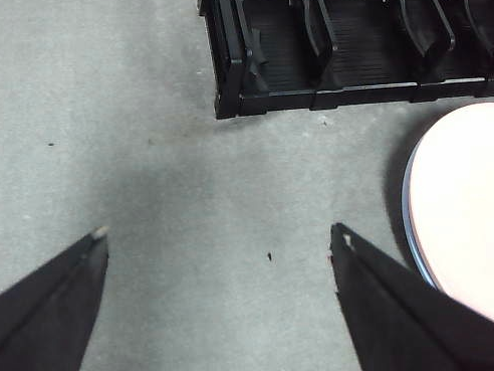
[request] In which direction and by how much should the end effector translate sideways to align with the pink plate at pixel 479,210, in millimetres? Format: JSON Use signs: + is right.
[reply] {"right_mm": 199}
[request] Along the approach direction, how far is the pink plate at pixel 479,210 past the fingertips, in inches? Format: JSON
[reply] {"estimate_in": 8.1}
